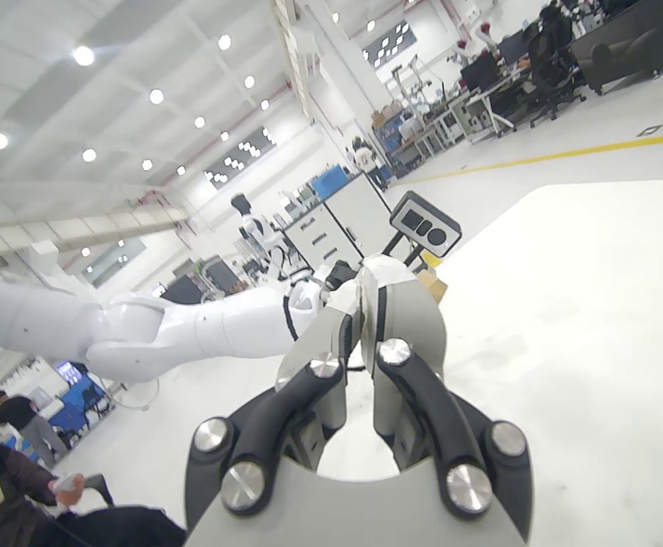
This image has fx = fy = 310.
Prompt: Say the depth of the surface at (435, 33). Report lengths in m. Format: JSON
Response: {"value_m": 5.76}

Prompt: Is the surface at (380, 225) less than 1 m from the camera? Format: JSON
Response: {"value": false}

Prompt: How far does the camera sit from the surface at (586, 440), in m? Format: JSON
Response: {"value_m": 0.21}

